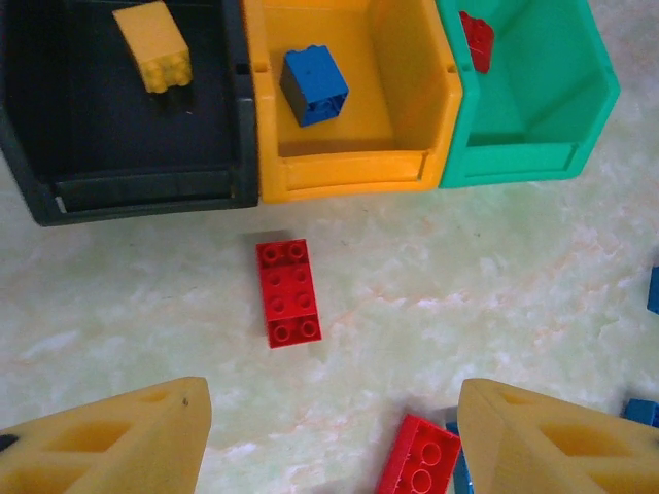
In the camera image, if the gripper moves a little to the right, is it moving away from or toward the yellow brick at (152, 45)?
away from
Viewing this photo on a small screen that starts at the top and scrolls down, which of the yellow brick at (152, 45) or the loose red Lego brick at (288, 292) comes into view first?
the yellow brick
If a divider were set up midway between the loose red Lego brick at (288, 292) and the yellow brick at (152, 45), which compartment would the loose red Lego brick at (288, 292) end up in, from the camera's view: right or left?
right
